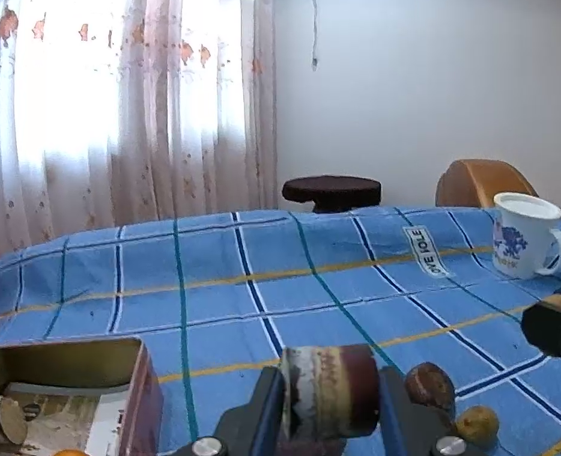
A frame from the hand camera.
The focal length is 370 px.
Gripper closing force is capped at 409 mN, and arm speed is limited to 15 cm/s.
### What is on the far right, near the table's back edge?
A white mug with a blue design

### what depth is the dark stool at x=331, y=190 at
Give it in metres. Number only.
2.11

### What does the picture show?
A gripper holds a small cylindrical object over a blue checked cloth, with a mug, some round fruit-like items and an open box nearby, and a curtained window and a dark stool behind.

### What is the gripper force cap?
The gripper closing force is capped at 409 mN.

